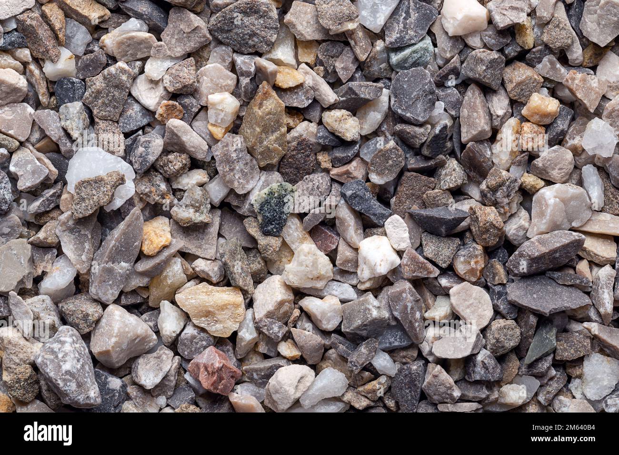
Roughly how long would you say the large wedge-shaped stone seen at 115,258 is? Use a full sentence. Lengthwise, the large wedge-shaped stone seen at 115,258 comes in at around 2.5 cm.
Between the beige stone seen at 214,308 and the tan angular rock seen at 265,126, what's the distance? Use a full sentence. The distance separating the beige stone seen at 214,308 and the tan angular rock seen at 265,126 is roughly 4.8 cm.
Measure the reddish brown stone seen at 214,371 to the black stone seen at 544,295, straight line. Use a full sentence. The distance of the reddish brown stone seen at 214,371 from the black stone seen at 544,295 is about 8.6 cm.
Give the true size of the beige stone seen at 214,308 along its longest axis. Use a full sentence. In real life, the beige stone seen at 214,308 is about 1.8 cm long.
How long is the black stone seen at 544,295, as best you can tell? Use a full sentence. The longest measurement of the black stone seen at 544,295 is around 2.2 cm.
